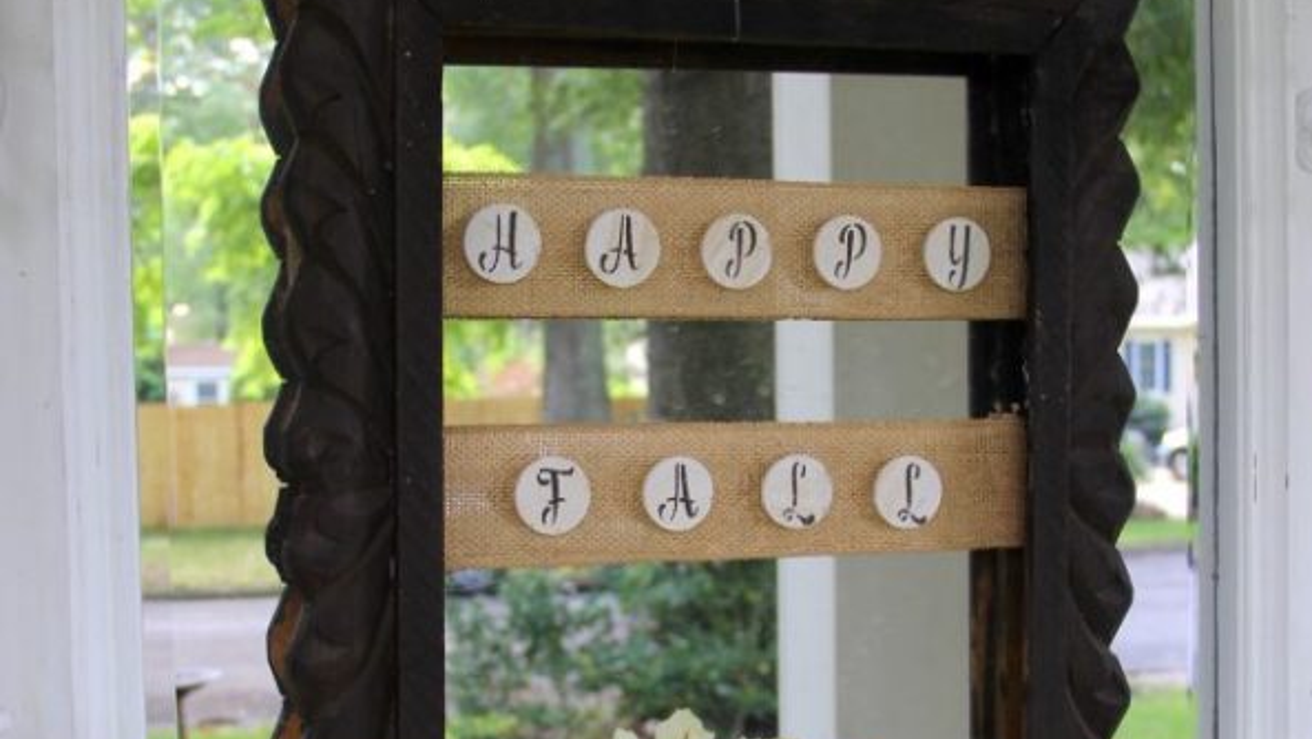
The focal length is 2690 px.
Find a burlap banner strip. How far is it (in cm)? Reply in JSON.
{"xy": [686, 248], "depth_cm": 129.2}
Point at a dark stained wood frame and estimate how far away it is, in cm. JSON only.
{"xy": [383, 315], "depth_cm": 124.4}
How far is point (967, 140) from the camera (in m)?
1.37
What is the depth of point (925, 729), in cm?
147.1
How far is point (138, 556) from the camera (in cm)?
125.2
